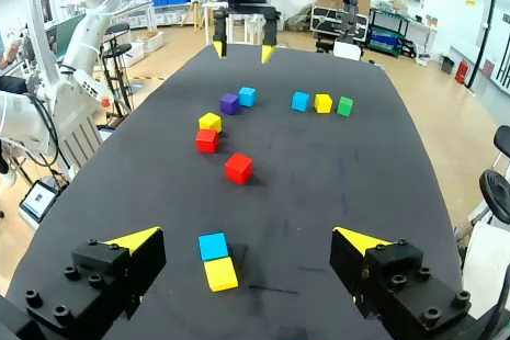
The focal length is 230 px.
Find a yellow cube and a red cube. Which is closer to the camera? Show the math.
Yellow cube: pixel (221, 273), depth ≈ 22.0 cm
Red cube: pixel (240, 166), depth ≈ 33.6 cm
Depths: 22.0 < 33.6
Closer to the camera: yellow cube
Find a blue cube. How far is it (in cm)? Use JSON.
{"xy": [213, 245], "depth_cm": 24.4}
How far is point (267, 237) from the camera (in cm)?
28.6
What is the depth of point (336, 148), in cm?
41.4
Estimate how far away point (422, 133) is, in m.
1.713
